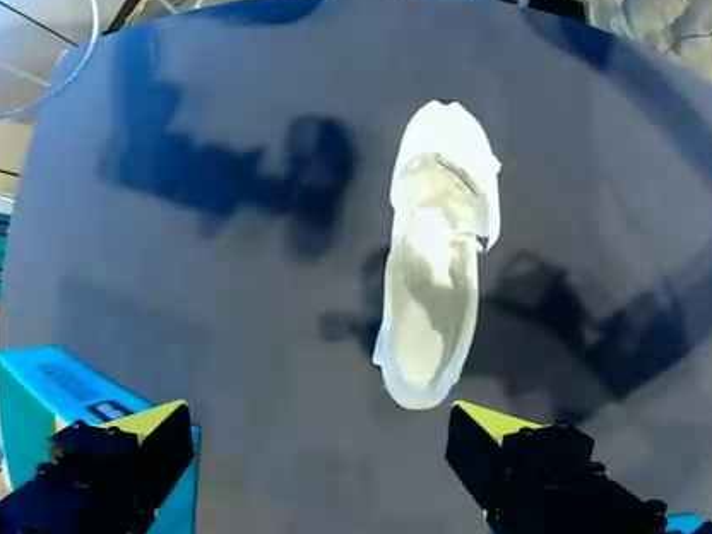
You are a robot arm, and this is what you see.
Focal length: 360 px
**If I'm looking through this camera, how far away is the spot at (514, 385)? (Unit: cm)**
It's about 34.5 cm away.

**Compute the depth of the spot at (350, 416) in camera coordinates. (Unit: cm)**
Roughly 37.7 cm.

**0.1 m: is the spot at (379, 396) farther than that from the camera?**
Yes

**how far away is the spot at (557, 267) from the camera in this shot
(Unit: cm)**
Approximately 34.5 cm.

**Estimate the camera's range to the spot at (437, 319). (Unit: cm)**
Roughly 28.7 cm.

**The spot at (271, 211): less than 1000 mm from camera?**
Yes

